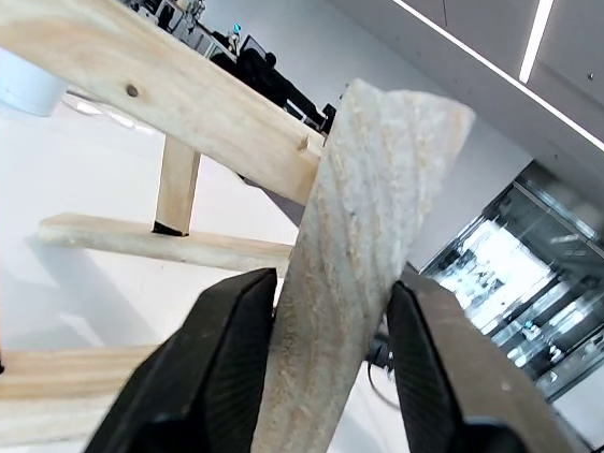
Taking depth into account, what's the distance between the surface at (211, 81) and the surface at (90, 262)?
10.4 inches
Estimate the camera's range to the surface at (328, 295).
3.3 inches
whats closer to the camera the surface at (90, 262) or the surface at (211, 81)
the surface at (211, 81)
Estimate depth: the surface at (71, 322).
9.8 inches
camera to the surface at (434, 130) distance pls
3.2 inches
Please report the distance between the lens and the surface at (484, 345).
2.2 inches
